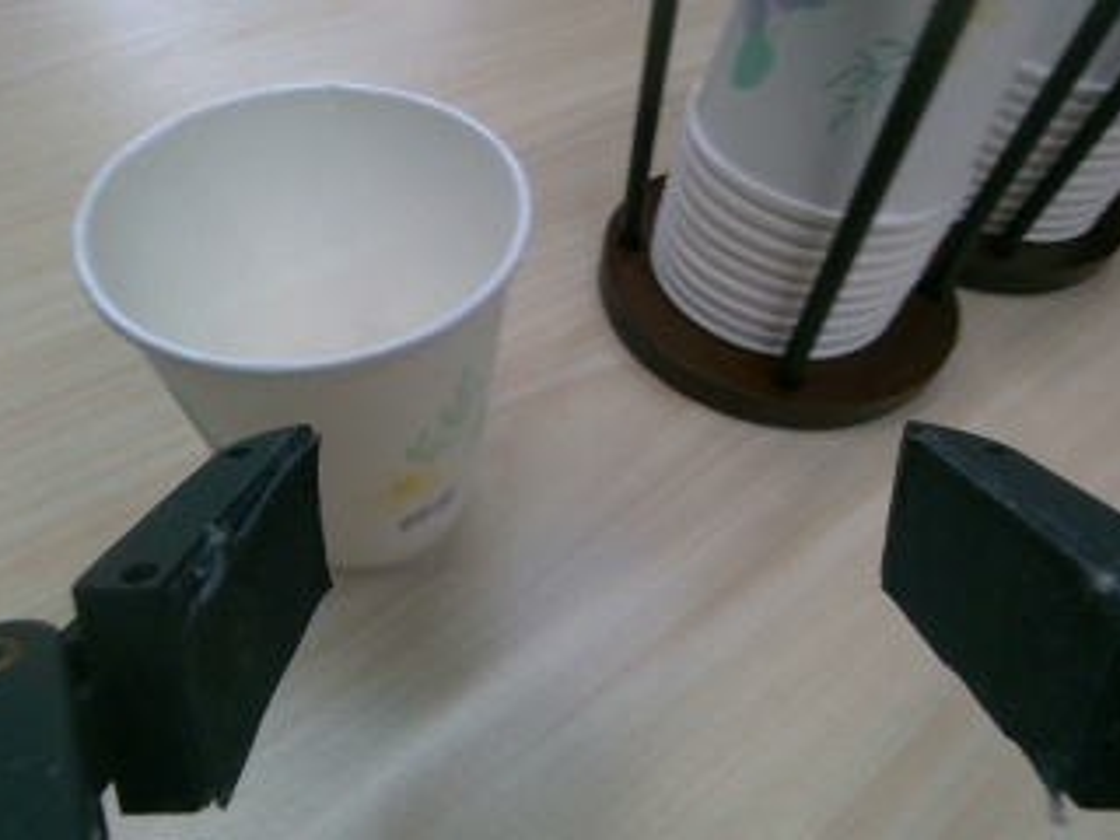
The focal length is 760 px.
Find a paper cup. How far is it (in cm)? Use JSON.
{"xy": [320, 316], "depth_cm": 17.2}
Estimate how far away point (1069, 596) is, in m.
0.066
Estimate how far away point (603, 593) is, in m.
0.173
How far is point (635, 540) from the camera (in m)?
0.181
